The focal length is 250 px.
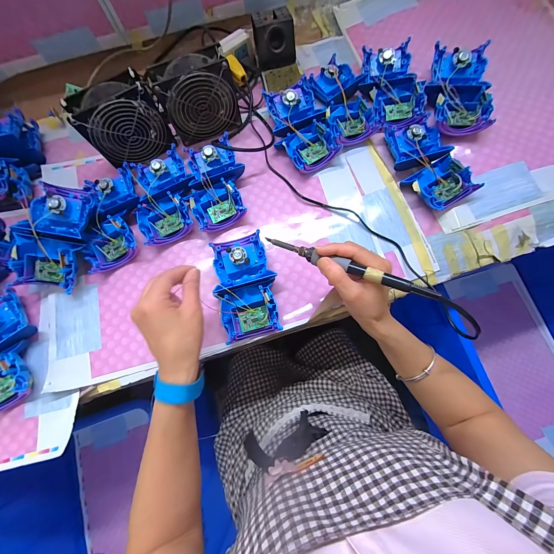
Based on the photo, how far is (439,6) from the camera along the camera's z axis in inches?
19.33

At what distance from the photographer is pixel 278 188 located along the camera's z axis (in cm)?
44.0

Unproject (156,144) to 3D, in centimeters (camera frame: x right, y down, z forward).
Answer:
(-21.6, -23.7, 44.4)

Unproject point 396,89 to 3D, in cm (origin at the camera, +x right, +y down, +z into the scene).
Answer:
(21.8, -34.2, 45.4)

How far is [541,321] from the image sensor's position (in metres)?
0.77

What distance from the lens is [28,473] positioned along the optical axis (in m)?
0.59

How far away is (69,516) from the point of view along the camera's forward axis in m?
0.65

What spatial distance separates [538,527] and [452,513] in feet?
0.16

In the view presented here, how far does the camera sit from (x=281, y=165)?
1.473 ft

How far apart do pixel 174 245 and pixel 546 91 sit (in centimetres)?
70.3

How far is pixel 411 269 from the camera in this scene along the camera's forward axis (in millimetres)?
387

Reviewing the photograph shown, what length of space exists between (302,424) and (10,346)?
453 millimetres

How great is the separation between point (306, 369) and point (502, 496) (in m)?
0.37

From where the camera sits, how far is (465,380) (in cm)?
32.7

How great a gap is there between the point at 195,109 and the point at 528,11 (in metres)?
0.68

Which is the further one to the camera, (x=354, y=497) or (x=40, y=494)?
(x=40, y=494)

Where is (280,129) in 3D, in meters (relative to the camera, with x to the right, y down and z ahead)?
(0.007, -0.254, 0.429)

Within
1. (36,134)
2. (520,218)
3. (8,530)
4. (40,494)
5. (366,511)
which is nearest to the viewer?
(366,511)

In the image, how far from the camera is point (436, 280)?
0.40 m

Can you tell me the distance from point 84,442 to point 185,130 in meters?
0.94

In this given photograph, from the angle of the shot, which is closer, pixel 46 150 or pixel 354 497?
pixel 354 497

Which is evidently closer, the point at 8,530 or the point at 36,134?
the point at 36,134

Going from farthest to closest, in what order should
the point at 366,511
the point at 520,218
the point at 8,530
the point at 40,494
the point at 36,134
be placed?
the point at 40,494 > the point at 8,530 > the point at 36,134 > the point at 520,218 > the point at 366,511
